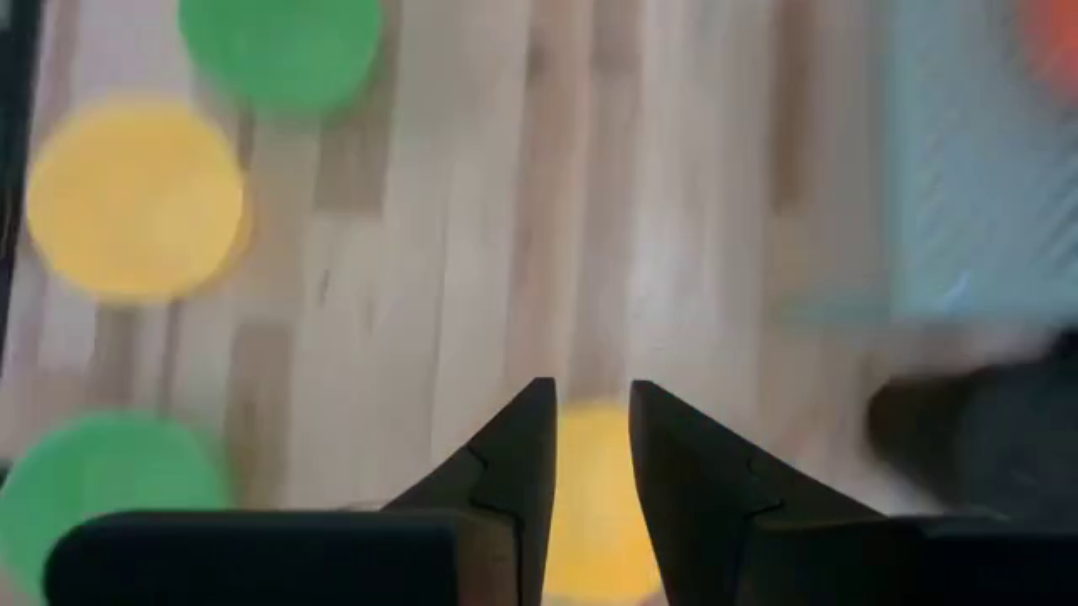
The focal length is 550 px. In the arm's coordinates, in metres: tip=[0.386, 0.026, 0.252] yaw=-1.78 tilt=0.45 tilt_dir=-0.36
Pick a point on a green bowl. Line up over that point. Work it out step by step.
Green bowl: at (287, 51)
Going straight down, the gripper lands at: (530, 369)
Gap right in the image ≈ -0.165 m
Gap up in the image ≈ 0.211 m
Image right, in the arm's axes = (cos(yaw), sin(yaw)) = (cos(-1.78), sin(-1.78)) = (-0.208, -0.978)
Image up, in the arm's axes = (-sin(yaw), cos(yaw)) = (0.978, -0.208)
Move = gap right × image right + gap up × image up = -0.165 × (-0.208, -0.978) + 0.211 × (0.978, -0.208) = (0.241, 0.117) m
Goal = tip + move = (0.386, 0.026) + (0.241, 0.117) = (0.627, 0.143) m
Length of the move = √(0.241² + 0.117²) = 0.268 m
Already lined up (within 0.02 m)? 0.268 ≥ 0.02, so no
